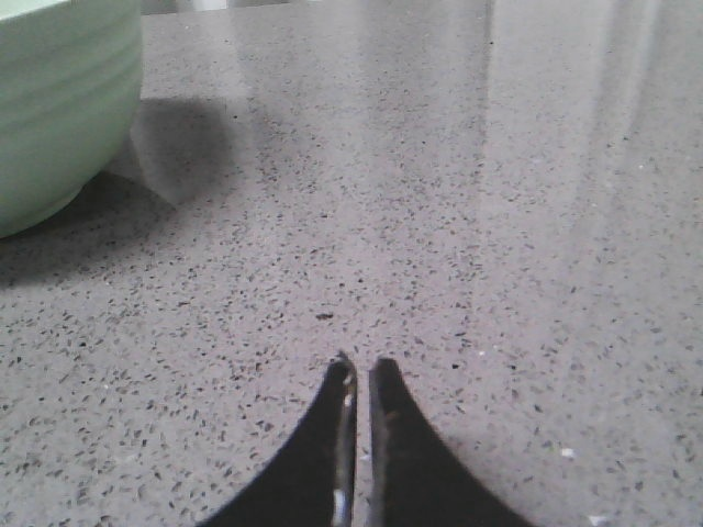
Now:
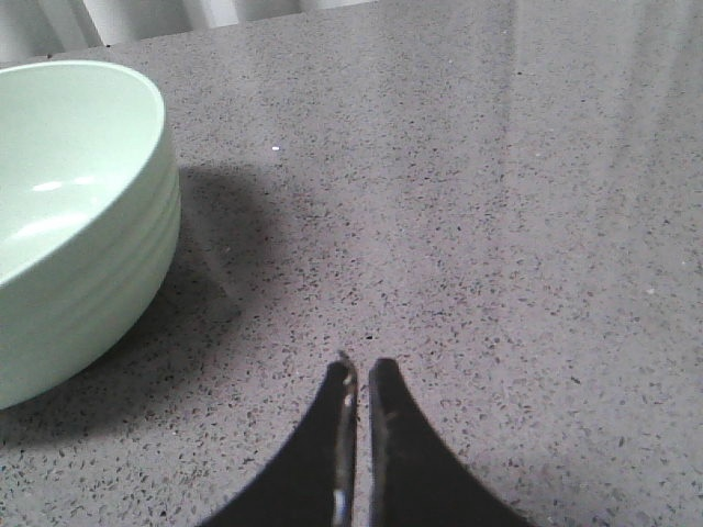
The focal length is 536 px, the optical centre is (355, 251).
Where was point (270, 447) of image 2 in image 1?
[209, 294]
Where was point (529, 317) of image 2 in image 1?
[488, 203]
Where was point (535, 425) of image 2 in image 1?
[487, 278]
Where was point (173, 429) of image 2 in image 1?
[106, 281]
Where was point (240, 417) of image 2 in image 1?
[180, 272]
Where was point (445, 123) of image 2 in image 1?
[418, 73]
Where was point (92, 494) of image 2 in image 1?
[8, 329]
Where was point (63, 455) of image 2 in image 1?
out of view
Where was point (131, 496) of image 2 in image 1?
[50, 331]
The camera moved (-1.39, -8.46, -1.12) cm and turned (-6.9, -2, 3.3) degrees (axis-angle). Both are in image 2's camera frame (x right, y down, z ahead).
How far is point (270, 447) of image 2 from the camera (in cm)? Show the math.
Match in image 1: (209, 294)
Lens distortion: small
Without the rotation = (209, 294) rotated by (6.9, 2, -3.3) degrees = (230, 237)
Shift in y = 237 - 447 = -210 px
Pixels from centre = 237 - 251 = -14 px
Depth = (focal length × move down - pixels from centre × move ahead) / shift = (536 × (-8.46) - (-14) × (-1.12)) / (-210) = (-4534.56 - 15.68) / (-210) = -4550.24 / (-210) = 21.7 cm
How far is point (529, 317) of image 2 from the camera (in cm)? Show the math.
Match in image 1: (488, 203)
Lens distortion: small
Without the rotation = (488, 203) rotated by (6.9, 2, -3.3) degrees = (506, 128)
Shift in y = 128 - 317 = -189 px
Pixels from centre = 128 - 251 = -123 px
Depth = (focal length × move down - pixels from centre × move ahead) / shift = (536 × (-8.46) - (-123) × (-1.12)) / (-189) = (-4534.56 - 137.76) / (-189) = -4672.32 / (-189) = 24.7 cm
